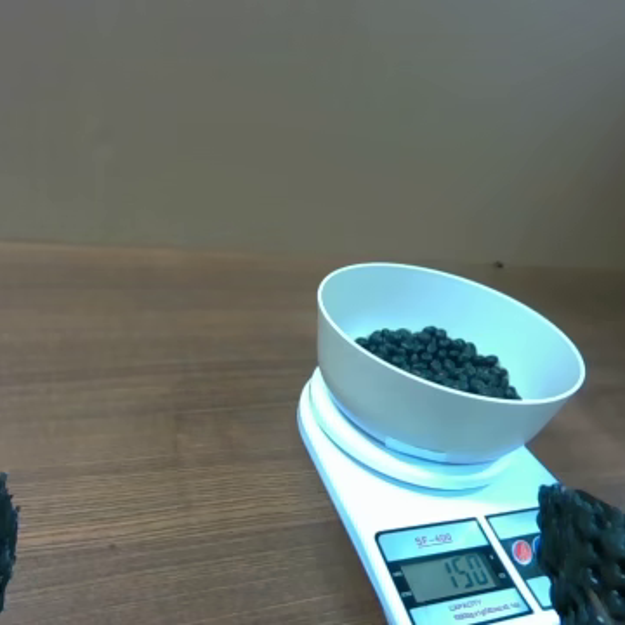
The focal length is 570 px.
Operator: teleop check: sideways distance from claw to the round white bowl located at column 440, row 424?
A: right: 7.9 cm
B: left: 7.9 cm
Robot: A: right: 7.9 cm
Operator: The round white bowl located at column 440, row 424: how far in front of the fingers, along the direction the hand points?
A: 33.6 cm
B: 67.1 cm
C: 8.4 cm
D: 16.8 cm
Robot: D: 16.8 cm
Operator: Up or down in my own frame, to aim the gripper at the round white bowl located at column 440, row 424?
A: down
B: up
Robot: A: down
